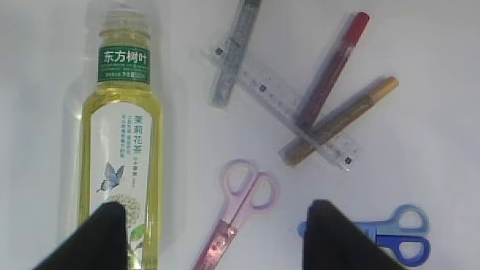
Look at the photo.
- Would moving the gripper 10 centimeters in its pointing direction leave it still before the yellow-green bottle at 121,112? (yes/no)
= Yes
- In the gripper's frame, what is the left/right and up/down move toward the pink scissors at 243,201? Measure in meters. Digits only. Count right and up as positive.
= (0.027, -0.155)
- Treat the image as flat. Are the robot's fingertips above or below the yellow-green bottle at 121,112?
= Below
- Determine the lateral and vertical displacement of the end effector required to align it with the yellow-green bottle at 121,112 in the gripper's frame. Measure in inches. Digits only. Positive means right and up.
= (-2.6, -2.2)
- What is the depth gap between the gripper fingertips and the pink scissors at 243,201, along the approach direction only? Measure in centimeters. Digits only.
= 27.0
